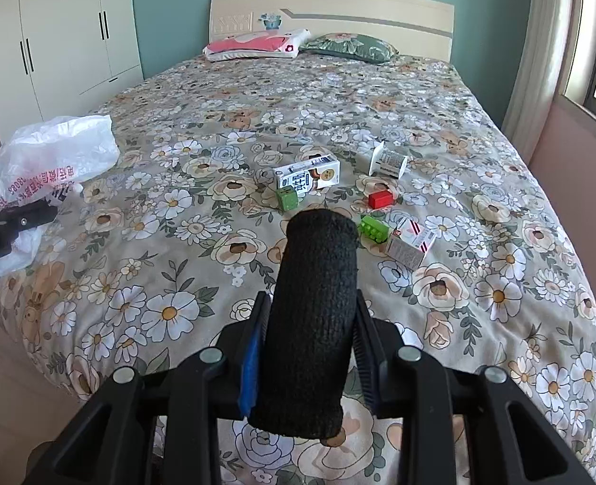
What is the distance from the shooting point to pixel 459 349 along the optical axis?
0.997 ft

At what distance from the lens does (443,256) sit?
40.9cm

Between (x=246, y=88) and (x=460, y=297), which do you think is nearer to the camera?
(x=460, y=297)

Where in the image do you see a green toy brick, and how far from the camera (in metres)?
(374, 227), 0.425 metres

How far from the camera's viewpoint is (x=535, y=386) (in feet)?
0.818

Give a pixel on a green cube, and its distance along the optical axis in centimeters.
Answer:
(288, 198), 48.8 centimeters

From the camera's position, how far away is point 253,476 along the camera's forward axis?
0.236 m

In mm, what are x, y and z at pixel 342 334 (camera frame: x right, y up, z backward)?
(15, -30, -93)

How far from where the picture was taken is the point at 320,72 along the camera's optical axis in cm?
121.4

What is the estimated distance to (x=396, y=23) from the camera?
4.796 ft

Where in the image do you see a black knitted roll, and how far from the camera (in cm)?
(311, 323), 9.2 cm

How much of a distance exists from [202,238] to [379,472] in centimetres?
40.0

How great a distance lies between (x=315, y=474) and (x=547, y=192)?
1791 mm

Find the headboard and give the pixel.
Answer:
[336,13]

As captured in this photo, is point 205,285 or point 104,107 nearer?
point 205,285

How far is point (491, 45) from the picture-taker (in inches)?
53.21

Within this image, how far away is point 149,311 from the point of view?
344 mm

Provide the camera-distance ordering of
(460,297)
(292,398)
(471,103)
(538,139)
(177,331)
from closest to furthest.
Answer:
(292,398) < (177,331) < (460,297) < (471,103) < (538,139)

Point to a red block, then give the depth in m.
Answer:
(381, 199), 0.482 m

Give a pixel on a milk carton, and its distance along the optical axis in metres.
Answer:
(308, 176), 0.518 metres

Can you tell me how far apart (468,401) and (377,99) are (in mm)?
1057

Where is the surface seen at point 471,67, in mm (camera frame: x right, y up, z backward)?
(1230, 1232, -1530)

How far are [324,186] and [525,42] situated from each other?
1.928 m
